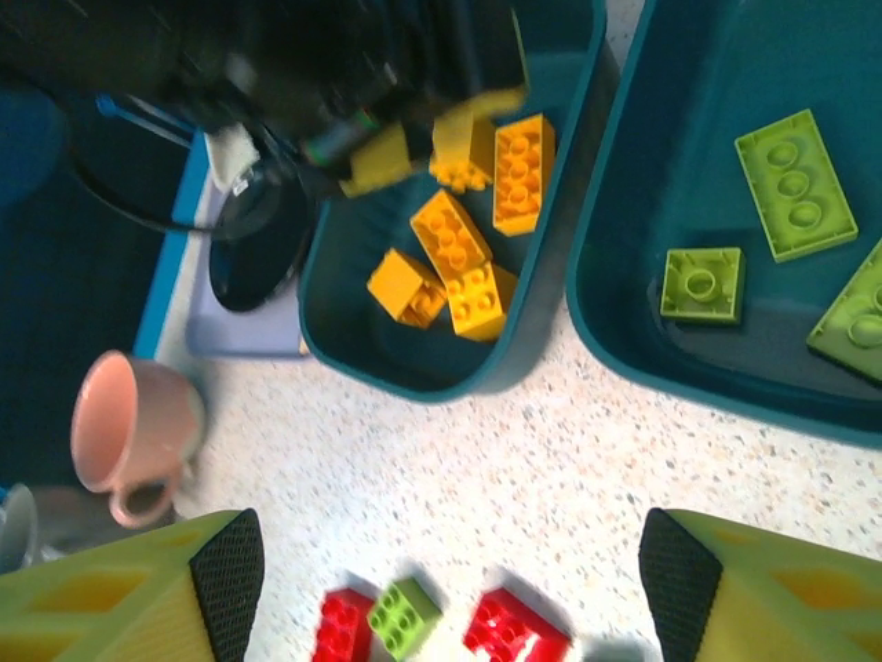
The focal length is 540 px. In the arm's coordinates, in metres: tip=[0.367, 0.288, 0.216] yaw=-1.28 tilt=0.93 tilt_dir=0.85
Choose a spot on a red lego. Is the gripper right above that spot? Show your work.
Red lego: pixel (506, 630)
Going straight down, the gripper lands at: (700, 507)
Error right in the picture ≈ -0.098 m
Error up in the picture ≈ -0.062 m
Picture right, in the arm's axes = (cos(yaw), sin(yaw)) = (cos(-1.28), sin(-1.28)) = (0.287, -0.958)
Picture up, in the arm's axes = (-sin(yaw), cos(yaw)) = (0.958, 0.287)
Move = error right × picture right + error up × picture up = -0.098 × (0.287, -0.958) + (-0.062) × (0.958, 0.287) = (-0.088, 0.076) m
New position = tip + move = (0.367, 0.288) + (-0.088, 0.076) = (0.279, 0.364) m
Length of the move = √((-0.088)² + 0.076²) = 0.116 m
Lined up (within 0.02 m)? 0.116 ≥ 0.02, so no
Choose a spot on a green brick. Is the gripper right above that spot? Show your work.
Green brick: pixel (801, 200)
Going straight down, the gripper lands at: (700, 507)
Error right in the picture ≈ 0.063 m
Error up in the picture ≈ 0.131 m
Picture right, in the arm's axes = (cos(yaw), sin(yaw)) = (cos(-1.28), sin(-1.28)) = (0.287, -0.958)
Picture up, in the arm's axes = (-sin(yaw), cos(yaw)) = (0.958, 0.287)
Move = error right × picture right + error up × picture up = 0.063 × (0.287, -0.958) + 0.131 × (0.958, 0.287) = (0.144, -0.023) m
New position = tip + move = (0.367, 0.288) + (0.144, -0.023) = (0.511, 0.265) m
Length of the move = √(0.144² + (-0.023)²) = 0.146 m
Lined up (within 0.02 m)? 0.146 ≥ 0.02, so no
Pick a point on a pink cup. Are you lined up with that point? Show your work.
Pink cup: pixel (139, 413)
Going straight down, the gripper lands at: (700, 507)
Error right in the picture ≈ -0.397 m
Error up in the picture ≈ 0.070 m
Picture right, in the arm's axes = (cos(yaw), sin(yaw)) = (cos(-1.28), sin(-1.28)) = (0.287, -0.958)
Picture up, in the arm's axes = (-sin(yaw), cos(yaw)) = (0.958, 0.287)
Move = error right × picture right + error up × picture up = -0.397 × (0.287, -0.958) + 0.070 × (0.958, 0.287) = (-0.047, 0.400) m
New position = tip + move = (0.367, 0.288) + (-0.047, 0.400) = (0.320, 0.688) m
Length of the move = √((-0.047)² + 0.400²) = 0.403 m
Lined up (within 0.02 m)? 0.403 ≥ 0.02, so no
